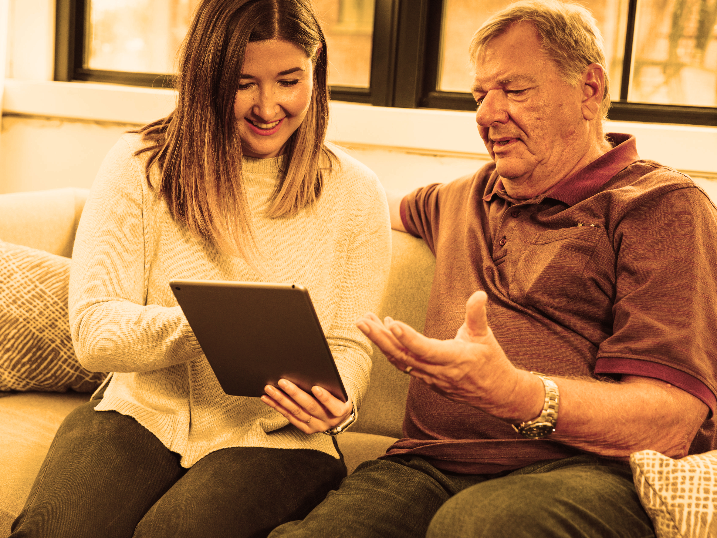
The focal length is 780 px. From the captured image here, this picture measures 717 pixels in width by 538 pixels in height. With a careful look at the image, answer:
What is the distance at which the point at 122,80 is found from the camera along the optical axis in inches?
105

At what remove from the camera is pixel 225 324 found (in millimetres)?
1050

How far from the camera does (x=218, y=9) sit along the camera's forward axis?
1.30m

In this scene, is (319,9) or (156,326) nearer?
(156,326)

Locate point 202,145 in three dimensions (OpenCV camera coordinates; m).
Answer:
(-0.27, -0.21, 1.34)

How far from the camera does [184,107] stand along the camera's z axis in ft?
4.43

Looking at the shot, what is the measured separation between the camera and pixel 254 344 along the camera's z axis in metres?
1.07

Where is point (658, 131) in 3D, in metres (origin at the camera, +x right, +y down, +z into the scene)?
(0.73, -0.34, 1.90)

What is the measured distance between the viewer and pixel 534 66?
135cm

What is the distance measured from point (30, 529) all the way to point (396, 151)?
1.39 metres

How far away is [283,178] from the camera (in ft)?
4.67

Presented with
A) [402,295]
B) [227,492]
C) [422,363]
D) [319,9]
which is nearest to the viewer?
[422,363]

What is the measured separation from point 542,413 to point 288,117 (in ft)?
2.24

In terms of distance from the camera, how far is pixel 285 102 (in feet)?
4.42

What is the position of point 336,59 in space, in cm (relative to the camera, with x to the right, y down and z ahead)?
(-7, -64, 239)

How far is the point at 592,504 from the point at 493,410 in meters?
0.17

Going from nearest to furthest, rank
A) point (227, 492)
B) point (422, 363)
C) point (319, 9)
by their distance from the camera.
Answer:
1. point (422, 363)
2. point (227, 492)
3. point (319, 9)

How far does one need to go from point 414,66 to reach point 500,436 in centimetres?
133

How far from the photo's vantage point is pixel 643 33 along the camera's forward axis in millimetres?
2056

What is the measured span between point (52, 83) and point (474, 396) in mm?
2077

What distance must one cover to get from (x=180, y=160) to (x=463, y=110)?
1.11 metres

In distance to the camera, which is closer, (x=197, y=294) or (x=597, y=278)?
(x=197, y=294)
